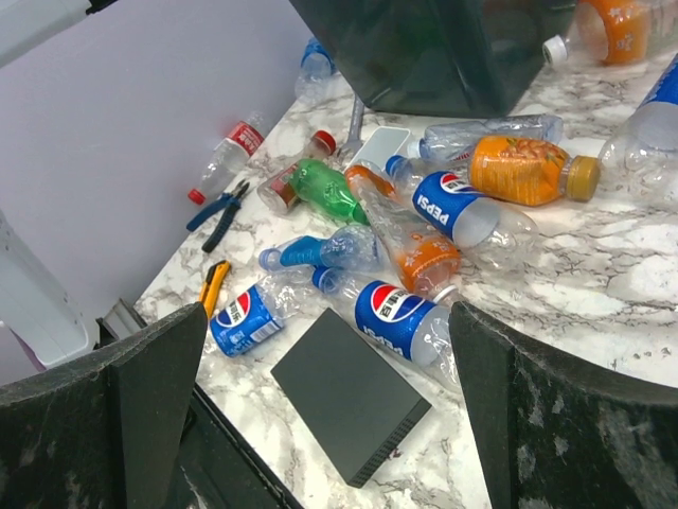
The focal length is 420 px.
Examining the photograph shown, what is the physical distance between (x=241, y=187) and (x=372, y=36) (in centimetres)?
36.2

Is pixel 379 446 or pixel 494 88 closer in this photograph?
pixel 379 446

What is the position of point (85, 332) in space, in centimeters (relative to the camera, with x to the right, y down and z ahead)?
(-28.7, 8.4, 46.0)

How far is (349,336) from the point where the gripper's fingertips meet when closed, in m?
0.30

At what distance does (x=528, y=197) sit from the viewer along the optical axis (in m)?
0.42

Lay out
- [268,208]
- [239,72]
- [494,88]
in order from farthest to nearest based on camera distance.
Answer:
[239,72]
[268,208]
[494,88]

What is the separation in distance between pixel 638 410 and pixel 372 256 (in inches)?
16.27

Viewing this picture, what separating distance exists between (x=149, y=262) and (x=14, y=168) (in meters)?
0.26

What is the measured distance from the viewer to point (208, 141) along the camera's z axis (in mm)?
818

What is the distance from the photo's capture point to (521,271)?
402mm

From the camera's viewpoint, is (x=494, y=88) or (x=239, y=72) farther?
(x=239, y=72)

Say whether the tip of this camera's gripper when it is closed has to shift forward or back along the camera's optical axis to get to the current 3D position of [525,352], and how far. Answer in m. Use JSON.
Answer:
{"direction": "back", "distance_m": 0.056}

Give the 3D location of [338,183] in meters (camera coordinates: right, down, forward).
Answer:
(-0.005, -0.097, 0.549)

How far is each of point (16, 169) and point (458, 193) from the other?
2.174 ft

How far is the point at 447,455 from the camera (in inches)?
13.74

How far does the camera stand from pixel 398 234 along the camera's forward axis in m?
0.44

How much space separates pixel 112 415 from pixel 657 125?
0.44 meters

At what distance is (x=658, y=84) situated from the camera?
37.6 cm

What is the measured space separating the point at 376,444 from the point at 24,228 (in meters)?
0.66

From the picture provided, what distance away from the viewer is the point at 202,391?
0.55 meters

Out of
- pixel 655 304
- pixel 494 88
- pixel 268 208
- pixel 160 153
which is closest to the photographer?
pixel 655 304

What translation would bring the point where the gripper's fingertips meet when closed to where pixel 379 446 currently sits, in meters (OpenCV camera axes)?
(0.038, 0.145, 0.210)

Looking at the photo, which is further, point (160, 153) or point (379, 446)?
point (160, 153)

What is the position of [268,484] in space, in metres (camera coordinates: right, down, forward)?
(-0.076, 0.232, 0.422)

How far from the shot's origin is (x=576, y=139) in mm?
452

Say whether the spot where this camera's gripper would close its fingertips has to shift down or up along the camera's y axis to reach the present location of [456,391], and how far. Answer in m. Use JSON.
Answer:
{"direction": "down", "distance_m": 0.095}

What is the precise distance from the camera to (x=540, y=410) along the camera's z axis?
0.263 ft
